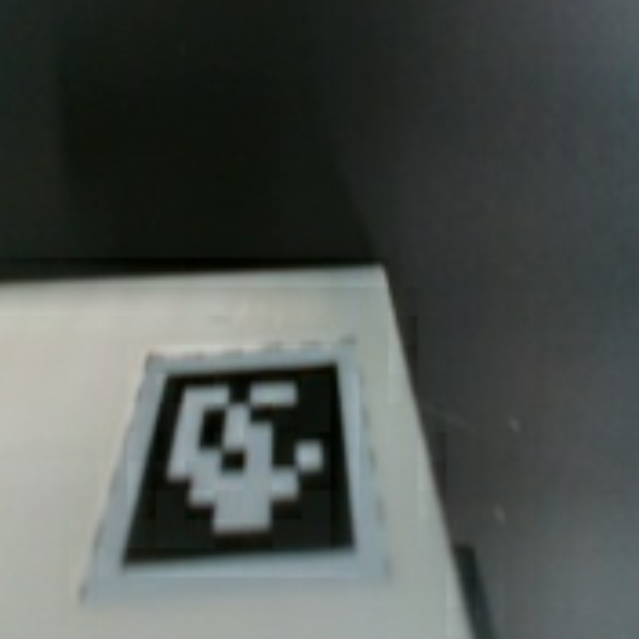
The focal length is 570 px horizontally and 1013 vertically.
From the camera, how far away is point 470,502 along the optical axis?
9.4 cm

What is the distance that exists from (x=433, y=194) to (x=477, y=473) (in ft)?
0.091

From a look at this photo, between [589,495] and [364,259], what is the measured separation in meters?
0.044

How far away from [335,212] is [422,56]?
0.017 metres

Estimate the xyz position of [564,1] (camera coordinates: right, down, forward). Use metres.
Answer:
(0.032, -0.024, 0.076)

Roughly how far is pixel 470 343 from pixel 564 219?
0.054 ft

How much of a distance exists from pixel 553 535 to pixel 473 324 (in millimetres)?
27

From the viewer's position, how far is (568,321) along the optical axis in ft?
0.286

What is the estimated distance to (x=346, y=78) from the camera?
0.076 meters

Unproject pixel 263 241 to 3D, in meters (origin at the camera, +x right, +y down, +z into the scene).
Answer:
(-0.008, -0.006, 0.081)

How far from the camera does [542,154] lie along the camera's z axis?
0.265 ft

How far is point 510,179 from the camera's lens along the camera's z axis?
0.081 m

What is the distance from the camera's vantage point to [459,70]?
7.7 cm

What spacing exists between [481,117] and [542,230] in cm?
1.4

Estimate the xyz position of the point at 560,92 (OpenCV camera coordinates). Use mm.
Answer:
(33, -17, 79)

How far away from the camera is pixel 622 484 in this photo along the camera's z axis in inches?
3.73

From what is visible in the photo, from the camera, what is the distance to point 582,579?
0.099 m

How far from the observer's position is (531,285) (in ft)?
0.280

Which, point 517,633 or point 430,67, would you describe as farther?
point 517,633

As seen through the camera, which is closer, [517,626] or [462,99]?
[462,99]
